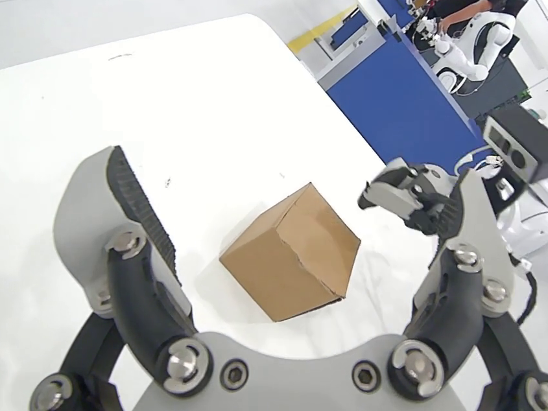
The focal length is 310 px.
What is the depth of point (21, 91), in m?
0.229
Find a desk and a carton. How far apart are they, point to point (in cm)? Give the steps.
Desk: at (25, 133), depth ~ 21.7 cm
Carton: at (290, 260), depth ~ 25.0 cm
Offset across the image ~ 21.8 cm
Depth offset = 25.0 - 21.7 = 3.3 cm
Distance = sqrt(offset across the image**2 + depth offset**2) = sqrt(21.8**2 + 3.3**2) = 22.0 cm
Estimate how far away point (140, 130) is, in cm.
29.0
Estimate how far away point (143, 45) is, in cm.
35.0
